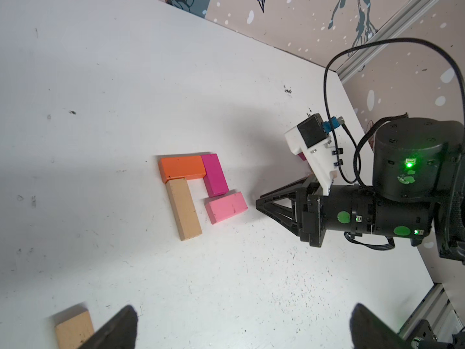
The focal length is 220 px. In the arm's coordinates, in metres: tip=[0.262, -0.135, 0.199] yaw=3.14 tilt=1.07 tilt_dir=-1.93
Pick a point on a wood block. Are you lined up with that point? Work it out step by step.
Wood block: pixel (188, 226)
Where the gripper would land, going straight down: (149, 315)
Gap right in the image ≈ 0.027 m
Gap up in the image ≈ 0.094 m
Image right, in the arm's axes = (cos(yaw), sin(yaw)) = (cos(3.14), sin(3.14)) = (-1.000, 0.002)
Image up, in the arm's axes = (-sin(yaw), cos(yaw)) = (-0.002, -1.000)
Move = gap right × image right + gap up × image up = 0.027 × (-1.000, 0.002) + 0.094 × (-0.002, -1.000) = (-0.027, -0.094) m
Goal = tip + move = (0.262, -0.135) + (-0.027, -0.094) = (0.235, -0.229) m
Length of the move = √((-0.027)² + (-0.094)²) = 0.098 m
Lined up (within 0.02 m)? 0.098 ≥ 0.02, so no
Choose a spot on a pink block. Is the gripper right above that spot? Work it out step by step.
Pink block: pixel (223, 208)
Where the gripper would land, going straight down: (149, 315)
Gap right in the image ≈ 0.073 m
Gap up in the image ≈ 0.127 m
Image right, in the arm's axes = (cos(yaw), sin(yaw)) = (cos(3.14), sin(3.14)) = (-1.000, 0.002)
Image up, in the arm's axes = (-sin(yaw), cos(yaw)) = (-0.002, -1.000)
Move = gap right × image right + gap up × image up = 0.073 × (-1.000, 0.002) + 0.127 × (-0.002, -1.000) = (-0.073, -0.127) m
Goal = tip + move = (0.262, -0.135) + (-0.073, -0.127) = (0.189, -0.262) m
Length of the move = √((-0.073)² + (-0.127)²) = 0.146 m
Lined up (within 0.02 m)? 0.146 ≥ 0.02, so no
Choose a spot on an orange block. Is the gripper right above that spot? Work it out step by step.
Orange block: pixel (186, 168)
Where the gripper would land, going straight down: (149, 315)
Gap right in the image ≈ 0.013 m
Gap up in the image ≈ 0.170 m
Image right, in the arm's axes = (cos(yaw), sin(yaw)) = (cos(3.14), sin(3.14)) = (-1.000, 0.002)
Image up, in the arm's axes = (-sin(yaw), cos(yaw)) = (-0.002, -1.000)
Move = gap right × image right + gap up × image up = 0.013 × (-1.000, 0.002) + 0.170 × (-0.002, -1.000) = (-0.013, -0.170) m
Goal = tip + move = (0.262, -0.135) + (-0.013, -0.170) = (0.249, -0.305) m
Length of the move = √((-0.013)² + (-0.170)²) = 0.170 m
Lined up (within 0.02 m)? 0.170 ≥ 0.02, so no
